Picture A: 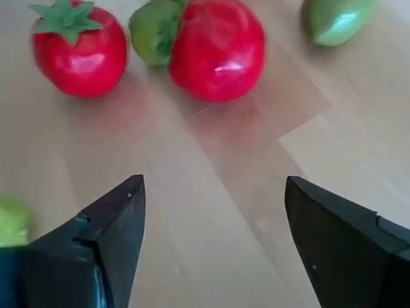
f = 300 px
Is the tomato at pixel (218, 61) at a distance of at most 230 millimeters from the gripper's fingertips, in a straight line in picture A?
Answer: yes
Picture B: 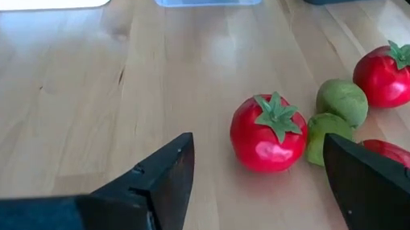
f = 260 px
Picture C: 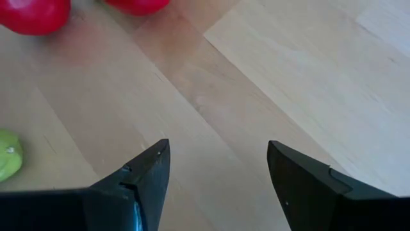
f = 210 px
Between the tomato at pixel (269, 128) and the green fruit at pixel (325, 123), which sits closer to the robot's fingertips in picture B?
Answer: the tomato
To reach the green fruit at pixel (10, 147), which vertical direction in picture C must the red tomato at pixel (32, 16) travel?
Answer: down
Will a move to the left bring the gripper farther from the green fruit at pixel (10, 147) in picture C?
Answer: no
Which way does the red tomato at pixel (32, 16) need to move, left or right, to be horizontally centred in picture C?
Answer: right
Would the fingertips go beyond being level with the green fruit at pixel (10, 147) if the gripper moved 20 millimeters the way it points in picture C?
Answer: no
